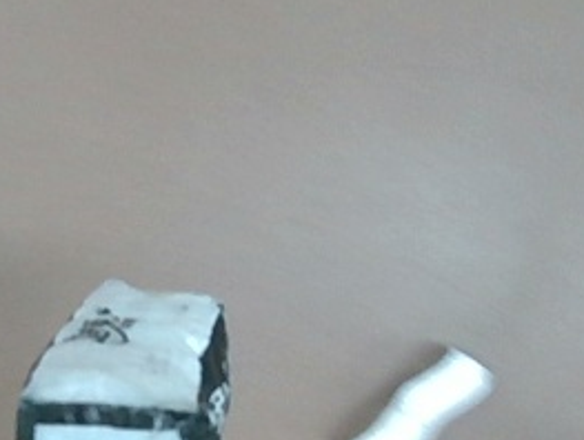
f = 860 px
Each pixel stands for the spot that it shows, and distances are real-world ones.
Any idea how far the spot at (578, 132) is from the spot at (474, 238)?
6.9 cm
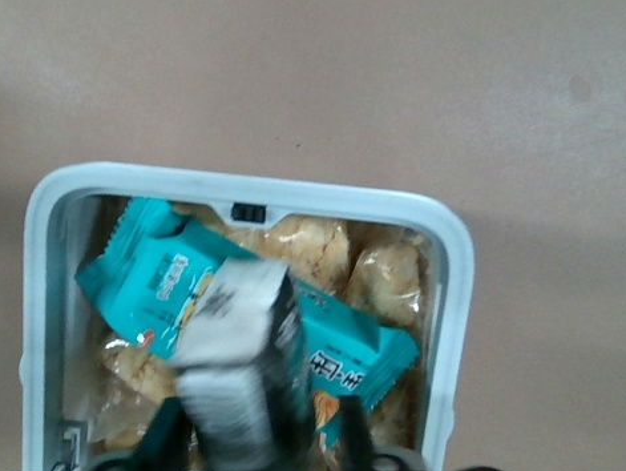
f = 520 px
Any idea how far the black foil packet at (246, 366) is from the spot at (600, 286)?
23.7 cm
